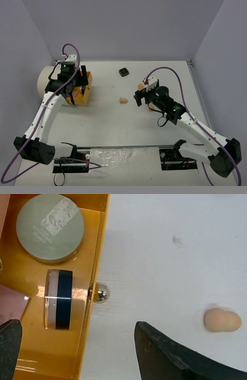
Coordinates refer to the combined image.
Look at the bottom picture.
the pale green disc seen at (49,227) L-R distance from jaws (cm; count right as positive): -4
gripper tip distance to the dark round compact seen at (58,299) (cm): 9
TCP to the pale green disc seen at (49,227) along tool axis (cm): 15
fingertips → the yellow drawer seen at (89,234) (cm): 18
